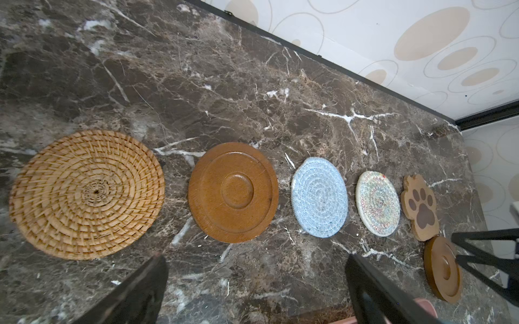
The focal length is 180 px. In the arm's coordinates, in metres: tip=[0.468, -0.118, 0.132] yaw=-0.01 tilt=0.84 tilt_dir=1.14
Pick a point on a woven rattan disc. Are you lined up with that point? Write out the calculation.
Woven rattan disc: at (87, 193)
Spot straight below the gripper: (210, 242)
Error right in the picture ≈ -0.111 m
Error up in the picture ≈ 0.045 m
Picture right, in the arm's axes = (cos(yaw), sin(yaw)) = (cos(-0.01), sin(-0.01)) = (1.000, -0.010)
Picture up, in the arm's axes = (-sin(yaw), cos(yaw)) = (0.010, 1.000)
Move = error right × picture right + error up × picture up = -0.111 × (1.000, -0.010) + 0.045 × (0.010, 1.000) = (-0.111, 0.046) m
Target = tip + move = (0.468, -0.118) + (-0.111, 0.046) = (0.357, -0.072) m
Length of the move = √((-0.111)² + 0.046²) = 0.120 m
Lined up (within 0.02 m)? 0.120 ≥ 0.02, so no
